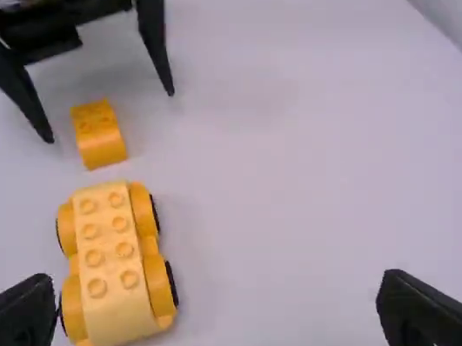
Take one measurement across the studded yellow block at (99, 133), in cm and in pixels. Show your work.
Real size ≈ 3.0 cm
Opposite edges: (76, 140), (117, 128)
Apparent size = √((117 - 76)² + (140 - 128)²) = 43 px
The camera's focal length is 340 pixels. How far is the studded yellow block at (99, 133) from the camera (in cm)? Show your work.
Distance from the camera = focal length × real size / apparent size = 340 × 3.0 / 43 = 23.7 cm
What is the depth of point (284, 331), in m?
0.20
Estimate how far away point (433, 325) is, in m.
0.07
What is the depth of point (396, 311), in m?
0.09
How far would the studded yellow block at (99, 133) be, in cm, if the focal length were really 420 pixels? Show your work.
Distance from the camera = focal length × real size / apparent size = 420 × 3.0 / 43 = 29.3 cm
